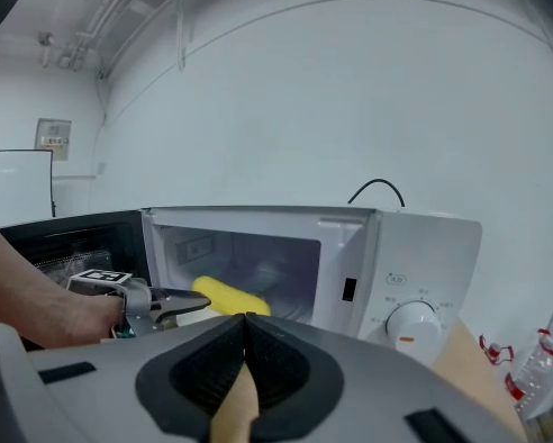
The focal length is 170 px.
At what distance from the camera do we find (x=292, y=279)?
0.395m

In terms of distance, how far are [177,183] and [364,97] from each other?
105.3 centimetres

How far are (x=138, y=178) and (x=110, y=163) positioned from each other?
740 mm

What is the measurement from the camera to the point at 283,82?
2.136 ft

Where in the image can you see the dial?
(413, 326)

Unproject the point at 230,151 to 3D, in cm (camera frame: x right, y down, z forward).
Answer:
(-21.4, -34.5, 77.1)

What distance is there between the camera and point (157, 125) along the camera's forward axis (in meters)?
0.945

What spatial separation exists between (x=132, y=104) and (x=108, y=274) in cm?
190.0

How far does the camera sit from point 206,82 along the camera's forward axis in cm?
78.3

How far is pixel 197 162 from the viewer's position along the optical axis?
0.848m

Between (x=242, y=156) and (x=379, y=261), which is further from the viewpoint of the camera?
(x=242, y=156)

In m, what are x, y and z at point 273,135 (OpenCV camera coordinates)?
(-0.005, -0.373, 0.695)

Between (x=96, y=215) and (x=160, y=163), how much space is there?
1.033 m

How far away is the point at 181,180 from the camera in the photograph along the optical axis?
90.0 centimetres

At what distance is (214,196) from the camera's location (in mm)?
831

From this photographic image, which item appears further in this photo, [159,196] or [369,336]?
[159,196]

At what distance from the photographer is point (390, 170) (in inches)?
22.37
